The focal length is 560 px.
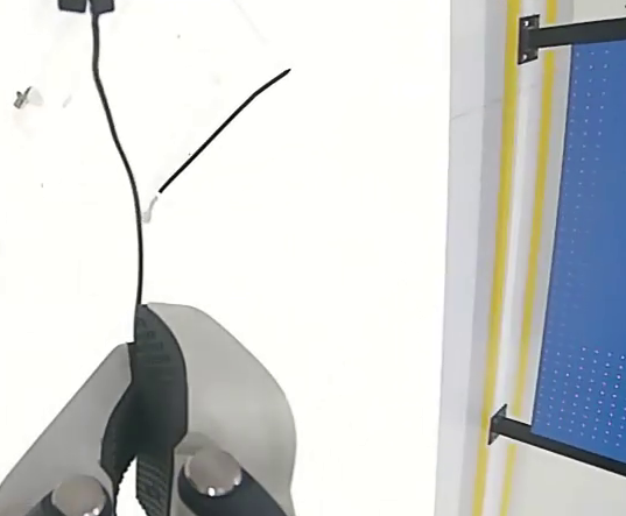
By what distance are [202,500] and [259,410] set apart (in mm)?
20

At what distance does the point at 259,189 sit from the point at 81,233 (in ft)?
0.396

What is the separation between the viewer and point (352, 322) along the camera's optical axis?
0.437m

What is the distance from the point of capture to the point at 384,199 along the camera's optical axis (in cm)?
44.0

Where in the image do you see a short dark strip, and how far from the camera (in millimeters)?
[192,158], 298 millimeters

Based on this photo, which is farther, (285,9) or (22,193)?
(285,9)

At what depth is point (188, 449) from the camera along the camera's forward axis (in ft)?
0.277

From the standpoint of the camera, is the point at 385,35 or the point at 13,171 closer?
the point at 13,171

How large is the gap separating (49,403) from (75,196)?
10.2 cm

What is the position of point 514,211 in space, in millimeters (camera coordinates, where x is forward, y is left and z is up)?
(1757, -544, 129)

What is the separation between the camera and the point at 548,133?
1.646 m

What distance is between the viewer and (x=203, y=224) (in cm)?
31.1

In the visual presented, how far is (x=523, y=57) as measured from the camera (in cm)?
152.2

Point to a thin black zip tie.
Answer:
[115, 128]

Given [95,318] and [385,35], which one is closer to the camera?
[95,318]

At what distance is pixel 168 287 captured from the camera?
0.299 m

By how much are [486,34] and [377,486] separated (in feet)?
4.193

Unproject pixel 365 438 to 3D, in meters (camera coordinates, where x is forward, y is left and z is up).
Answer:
(0.481, -0.042, -0.148)

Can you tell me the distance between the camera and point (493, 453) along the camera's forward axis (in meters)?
2.416
